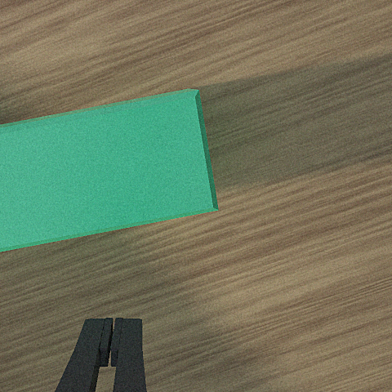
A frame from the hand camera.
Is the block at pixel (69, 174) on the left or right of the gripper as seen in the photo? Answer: left
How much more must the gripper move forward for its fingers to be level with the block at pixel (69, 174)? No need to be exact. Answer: 1 cm
